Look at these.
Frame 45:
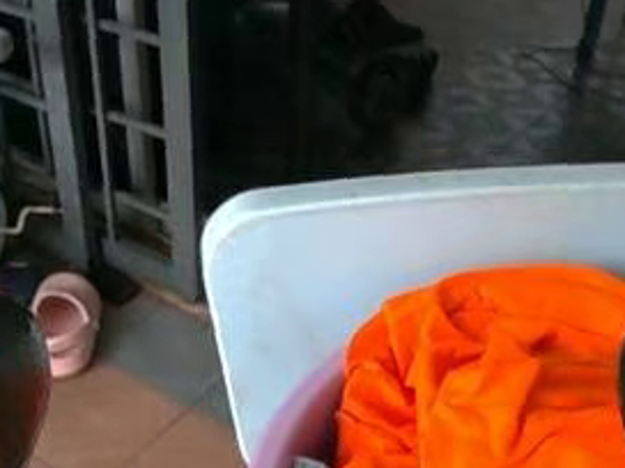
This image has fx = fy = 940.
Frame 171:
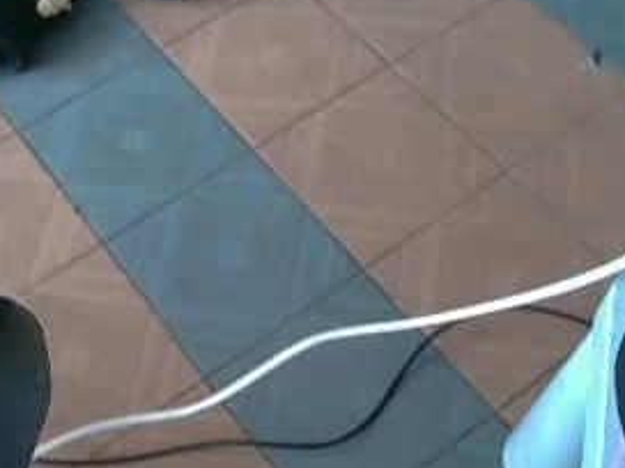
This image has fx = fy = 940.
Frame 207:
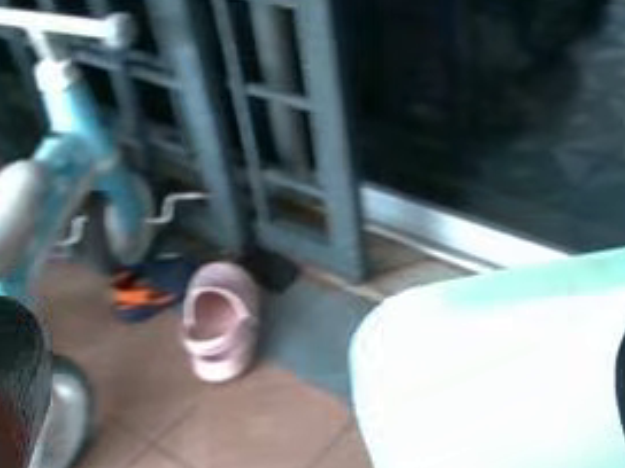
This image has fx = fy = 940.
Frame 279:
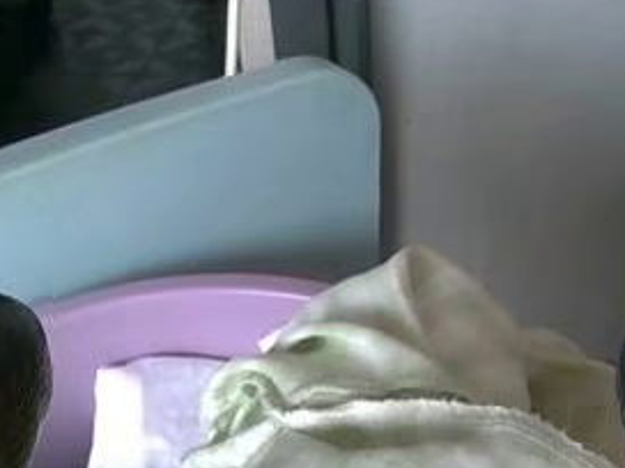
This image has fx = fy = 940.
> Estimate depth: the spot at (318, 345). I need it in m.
0.287
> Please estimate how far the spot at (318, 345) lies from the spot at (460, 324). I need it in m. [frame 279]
0.044
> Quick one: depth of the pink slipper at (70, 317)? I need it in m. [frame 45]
1.291
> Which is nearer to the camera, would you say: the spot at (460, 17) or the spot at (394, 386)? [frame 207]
spot at (394, 386)
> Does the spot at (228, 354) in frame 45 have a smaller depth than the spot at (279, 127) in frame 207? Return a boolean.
True
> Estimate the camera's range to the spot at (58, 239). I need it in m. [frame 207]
1.221
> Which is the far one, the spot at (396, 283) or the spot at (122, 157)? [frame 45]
spot at (122, 157)
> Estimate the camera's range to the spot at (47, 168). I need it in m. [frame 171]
1.033
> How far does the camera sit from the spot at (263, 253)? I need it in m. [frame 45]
0.491
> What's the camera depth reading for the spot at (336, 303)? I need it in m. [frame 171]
0.934
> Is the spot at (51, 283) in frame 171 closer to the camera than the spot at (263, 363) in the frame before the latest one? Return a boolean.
True
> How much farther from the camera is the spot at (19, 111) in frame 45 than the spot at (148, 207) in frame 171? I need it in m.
0.421
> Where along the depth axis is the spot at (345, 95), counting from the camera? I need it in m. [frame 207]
1.088
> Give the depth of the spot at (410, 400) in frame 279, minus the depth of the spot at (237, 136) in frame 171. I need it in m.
-0.807
